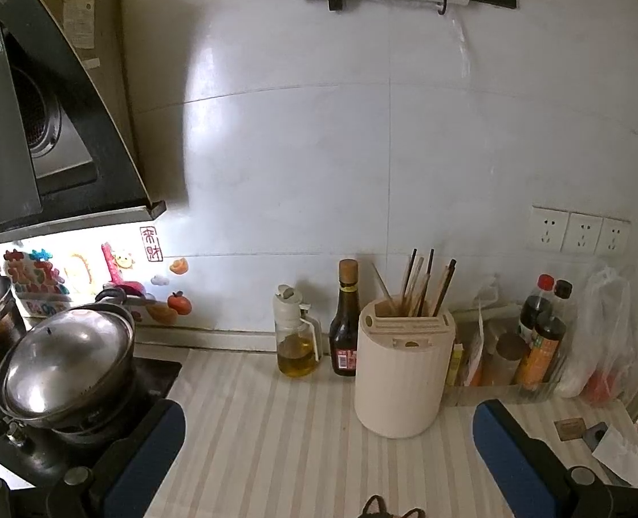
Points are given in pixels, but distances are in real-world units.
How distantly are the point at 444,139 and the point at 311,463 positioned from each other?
1.887ft

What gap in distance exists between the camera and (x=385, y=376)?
0.483 m

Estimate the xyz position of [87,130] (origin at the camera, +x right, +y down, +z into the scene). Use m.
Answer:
(-0.353, -0.209, 0.429)

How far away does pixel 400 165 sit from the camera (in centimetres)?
55.6

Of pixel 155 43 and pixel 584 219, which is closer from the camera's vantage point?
pixel 155 43

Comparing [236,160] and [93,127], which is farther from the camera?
[236,160]

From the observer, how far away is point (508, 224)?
1.888 feet

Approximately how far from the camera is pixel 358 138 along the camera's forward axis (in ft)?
1.785

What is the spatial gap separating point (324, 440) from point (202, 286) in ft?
1.302

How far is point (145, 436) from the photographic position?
0.079 meters

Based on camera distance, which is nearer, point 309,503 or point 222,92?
point 309,503

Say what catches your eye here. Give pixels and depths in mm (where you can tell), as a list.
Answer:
- dark sauce bottle [345,320]: 637 mm
- cream utensil holder [401,368]: 465 mm
- lidded wok [68,362]: 502 mm
- range hood [0,105]
- striped mat [267,442]: 546 mm
- glass oil dispenser [295,334]

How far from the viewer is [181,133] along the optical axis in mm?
560

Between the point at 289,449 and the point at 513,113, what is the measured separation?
26.98 inches

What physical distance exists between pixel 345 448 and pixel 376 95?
58.0 centimetres

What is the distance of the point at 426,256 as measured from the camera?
0.626 meters

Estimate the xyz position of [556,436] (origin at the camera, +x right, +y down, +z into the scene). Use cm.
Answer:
(45.1, 32.1, 48.6)

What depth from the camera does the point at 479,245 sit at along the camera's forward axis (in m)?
0.601
